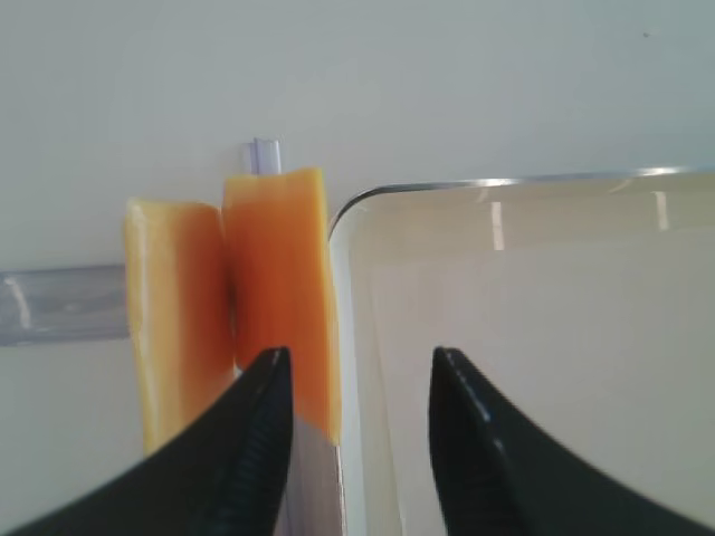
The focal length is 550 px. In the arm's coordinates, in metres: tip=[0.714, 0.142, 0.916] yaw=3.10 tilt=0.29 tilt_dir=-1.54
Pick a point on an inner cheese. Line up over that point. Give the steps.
Inner cheese: at (280, 280)
Spot straight below the gripper: (364, 282)
Gap right in the picture ≈ -0.027 m
Gap up in the picture ≈ 0.011 m
Picture right, in the arm's axes = (cos(yaw), sin(yaw)) = (cos(3.10), sin(3.10)) = (-0.999, 0.042)
Picture up, in the arm's axes = (-sin(yaw), cos(yaw)) = (-0.042, -0.999)
Move = gap right × picture right + gap up × picture up = -0.027 × (-0.999, 0.042) + 0.011 × (-0.042, -0.999) = (0.027, -0.012) m
Target = tip + move = (0.714, 0.142) + (0.027, -0.012) = (0.741, 0.130) m
Length of the move = √(0.027² + (-0.012)²) = 0.030 m
Lined up before moving (within 0.02 m)? 0.030 ≥ 0.02, so no
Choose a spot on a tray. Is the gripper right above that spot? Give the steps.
Tray: at (536, 314)
Spot straight below the gripper: (364, 282)
Gap right in the picture ≈ 0.079 m
Gap up in the picture ≈ -0.015 m
Picture right, in the arm's axes = (cos(yaw), sin(yaw)) = (cos(3.10), sin(3.10)) = (-0.999, 0.042)
Picture up, in the arm's axes = (-sin(yaw), cos(yaw)) = (-0.042, -0.999)
Move = gap right × picture right + gap up × picture up = 0.079 × (-0.999, 0.042) + (-0.015) × (-0.042, -0.999) = (-0.078, 0.018) m
Target = tip + move = (0.714, 0.142) + (-0.078, 0.018) = (0.636, 0.160) m
Length of the move = √((-0.078)² + 0.018²) = 0.080 m
Lined up (within 0.02 m)? 0.080 ≥ 0.02, so no
